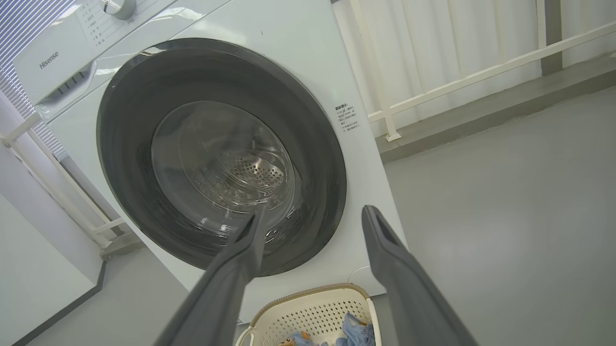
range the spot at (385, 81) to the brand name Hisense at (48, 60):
121.0 cm
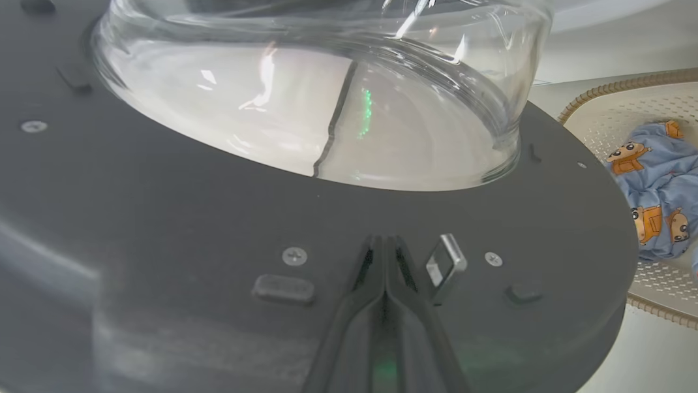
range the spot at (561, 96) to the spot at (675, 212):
29.2 cm
